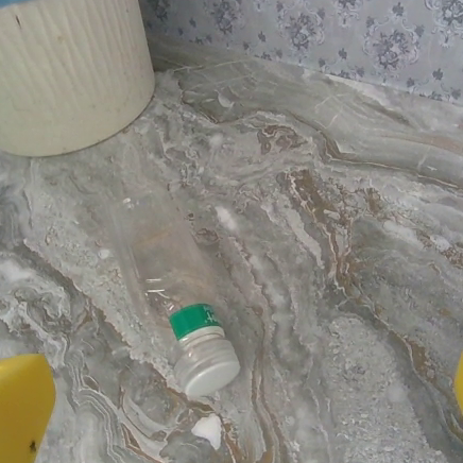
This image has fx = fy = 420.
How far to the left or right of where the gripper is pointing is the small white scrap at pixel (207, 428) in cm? left by 2.9
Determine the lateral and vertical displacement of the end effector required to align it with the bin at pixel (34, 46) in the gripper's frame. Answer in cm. left by 19.0 / up by 5.1
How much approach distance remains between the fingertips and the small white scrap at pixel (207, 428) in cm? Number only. 11.8
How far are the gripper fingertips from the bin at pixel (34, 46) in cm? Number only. 37.8
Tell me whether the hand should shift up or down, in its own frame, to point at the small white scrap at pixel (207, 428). down
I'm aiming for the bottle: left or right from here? left
